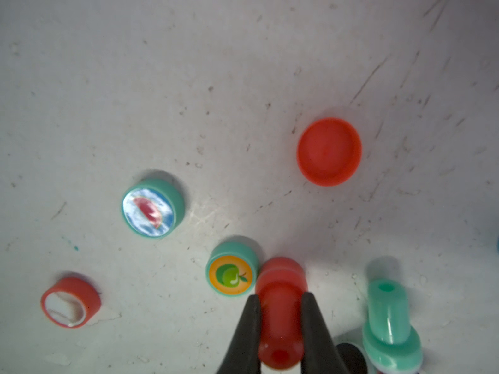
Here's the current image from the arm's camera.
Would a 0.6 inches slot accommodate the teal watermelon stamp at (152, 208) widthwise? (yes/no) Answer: no
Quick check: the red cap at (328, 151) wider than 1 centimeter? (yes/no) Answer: yes
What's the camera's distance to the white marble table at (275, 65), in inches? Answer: about 3.3 inches
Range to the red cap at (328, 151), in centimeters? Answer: about 9.1 centimeters
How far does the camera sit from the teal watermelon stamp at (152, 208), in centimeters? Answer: about 9.6 centimeters
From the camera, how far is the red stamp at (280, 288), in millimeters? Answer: about 95 millimeters
